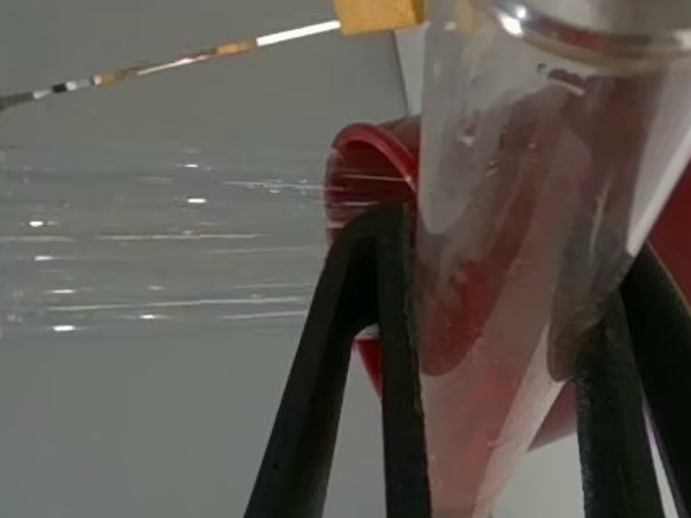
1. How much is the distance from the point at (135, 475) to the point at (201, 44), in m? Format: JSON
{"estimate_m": 0.172}
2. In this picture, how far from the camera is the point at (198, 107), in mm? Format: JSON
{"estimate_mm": 402}
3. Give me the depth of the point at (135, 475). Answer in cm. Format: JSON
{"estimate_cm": 42.3}
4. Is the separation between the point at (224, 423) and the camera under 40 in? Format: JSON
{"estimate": true}
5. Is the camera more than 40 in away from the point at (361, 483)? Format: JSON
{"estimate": false}
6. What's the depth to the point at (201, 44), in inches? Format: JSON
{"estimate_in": 15.7}
